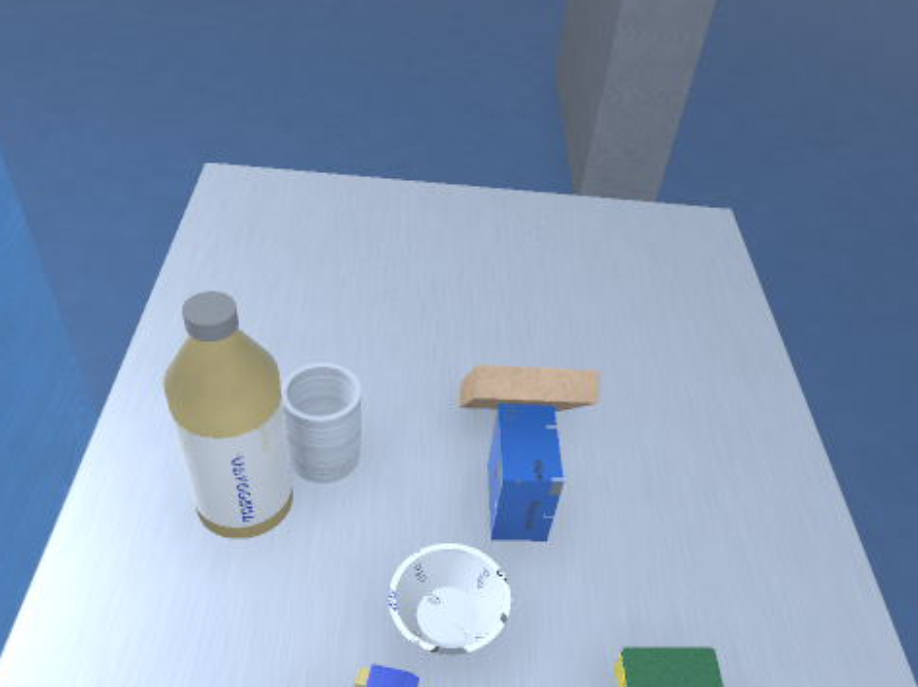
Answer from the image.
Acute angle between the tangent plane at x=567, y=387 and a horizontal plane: 39°
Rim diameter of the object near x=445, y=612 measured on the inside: 3 inches
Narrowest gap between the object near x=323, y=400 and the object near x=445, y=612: 4 inches
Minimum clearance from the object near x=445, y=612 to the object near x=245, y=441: 4 inches
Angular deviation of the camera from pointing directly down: 46°
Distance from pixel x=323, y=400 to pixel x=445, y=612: 8 inches
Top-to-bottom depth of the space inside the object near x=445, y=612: 1 inch
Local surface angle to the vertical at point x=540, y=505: 0°
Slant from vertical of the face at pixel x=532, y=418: 90°
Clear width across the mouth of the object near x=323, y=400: 2 inches
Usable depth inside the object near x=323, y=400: 3 inches
